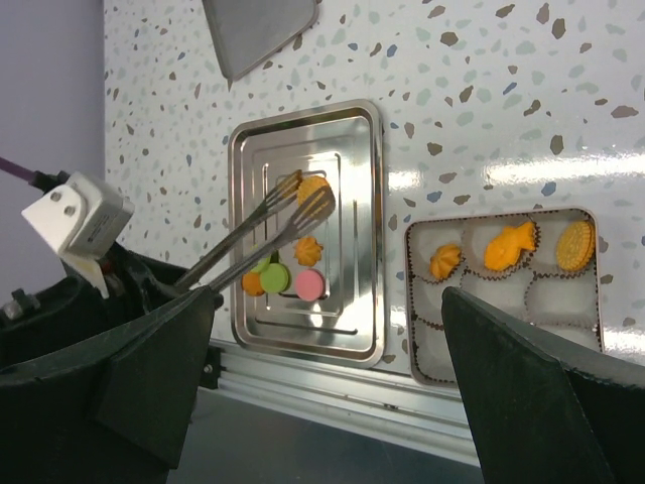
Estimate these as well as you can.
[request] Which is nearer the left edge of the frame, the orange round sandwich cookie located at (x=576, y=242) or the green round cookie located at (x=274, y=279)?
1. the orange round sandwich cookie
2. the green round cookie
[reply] 2
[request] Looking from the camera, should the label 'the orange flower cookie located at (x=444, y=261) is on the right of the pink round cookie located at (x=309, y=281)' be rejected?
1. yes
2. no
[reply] 2
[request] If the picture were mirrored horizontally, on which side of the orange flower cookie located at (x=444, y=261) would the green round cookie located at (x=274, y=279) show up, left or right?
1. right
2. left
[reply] 1
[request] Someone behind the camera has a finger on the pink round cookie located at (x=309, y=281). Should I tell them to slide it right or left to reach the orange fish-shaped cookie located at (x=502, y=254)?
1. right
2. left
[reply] 1
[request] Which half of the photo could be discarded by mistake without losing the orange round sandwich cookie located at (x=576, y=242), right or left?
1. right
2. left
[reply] 2
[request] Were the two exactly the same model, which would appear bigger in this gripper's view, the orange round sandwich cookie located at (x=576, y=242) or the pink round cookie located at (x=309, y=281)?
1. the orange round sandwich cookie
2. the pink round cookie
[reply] 1
